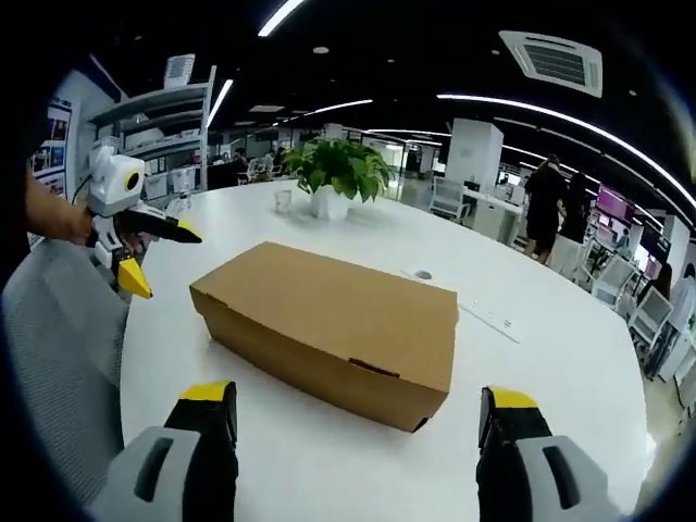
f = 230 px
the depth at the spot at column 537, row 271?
About 637 mm

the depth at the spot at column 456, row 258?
About 616 mm

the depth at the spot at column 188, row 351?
About 242 mm

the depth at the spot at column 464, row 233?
About 876 mm

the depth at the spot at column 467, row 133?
About 4137 mm

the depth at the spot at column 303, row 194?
About 1214 mm

